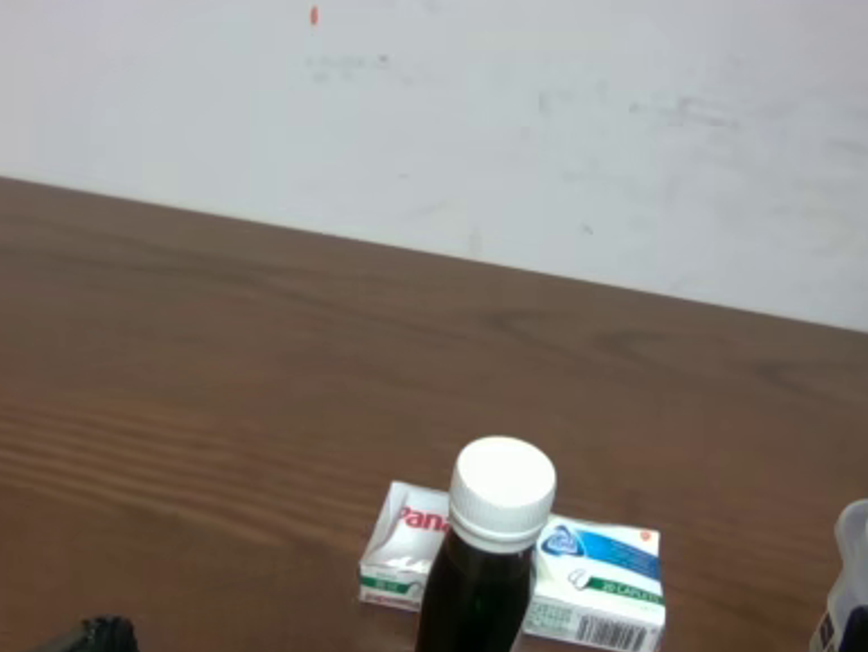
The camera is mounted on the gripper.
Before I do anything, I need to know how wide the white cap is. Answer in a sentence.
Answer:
Side to side, the width of the white cap is about 1.1 in.
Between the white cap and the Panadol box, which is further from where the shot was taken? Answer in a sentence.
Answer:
Comparing how far the Panadol box and the white cap are from the camera, the farther is the Panadol box.
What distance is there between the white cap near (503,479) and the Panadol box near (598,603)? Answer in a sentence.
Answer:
The real-world distance between the white cap near (503,479) and the Panadol box near (598,603) is approximately 3.9 in.
